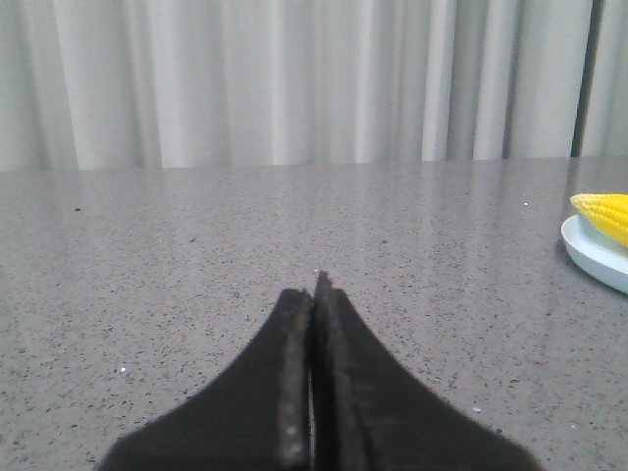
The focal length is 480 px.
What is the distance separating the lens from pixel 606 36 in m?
0.736

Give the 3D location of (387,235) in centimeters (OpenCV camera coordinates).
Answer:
(7.0, 2.1, 46.5)

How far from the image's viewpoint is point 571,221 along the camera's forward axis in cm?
43.6

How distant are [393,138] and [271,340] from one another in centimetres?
71.6

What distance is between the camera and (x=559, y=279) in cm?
37.2

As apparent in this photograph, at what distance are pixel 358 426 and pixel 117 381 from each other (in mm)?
238

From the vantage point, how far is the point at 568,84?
757 millimetres

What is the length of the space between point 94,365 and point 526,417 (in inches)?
9.20

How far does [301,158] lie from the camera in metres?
0.770

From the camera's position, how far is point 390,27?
721 millimetres

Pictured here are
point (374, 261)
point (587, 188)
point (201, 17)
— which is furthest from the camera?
point (201, 17)

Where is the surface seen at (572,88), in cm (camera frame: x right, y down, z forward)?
(40.3, -19.5, 75.9)

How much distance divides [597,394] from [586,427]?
2.8cm

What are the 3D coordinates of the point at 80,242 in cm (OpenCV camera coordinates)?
(-22.2, 2.8, 46.0)

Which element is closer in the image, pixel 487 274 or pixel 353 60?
pixel 487 274

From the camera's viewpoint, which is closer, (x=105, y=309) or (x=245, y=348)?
(x=245, y=348)

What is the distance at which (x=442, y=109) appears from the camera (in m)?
0.755

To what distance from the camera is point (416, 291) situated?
1.166 feet

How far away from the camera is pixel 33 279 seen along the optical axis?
38.8cm

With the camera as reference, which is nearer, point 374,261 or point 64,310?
point 64,310

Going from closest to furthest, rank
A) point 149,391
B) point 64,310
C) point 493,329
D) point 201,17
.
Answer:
point 149,391, point 493,329, point 64,310, point 201,17

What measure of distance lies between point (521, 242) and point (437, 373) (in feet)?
0.723

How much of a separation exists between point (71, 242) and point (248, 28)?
16.06 inches
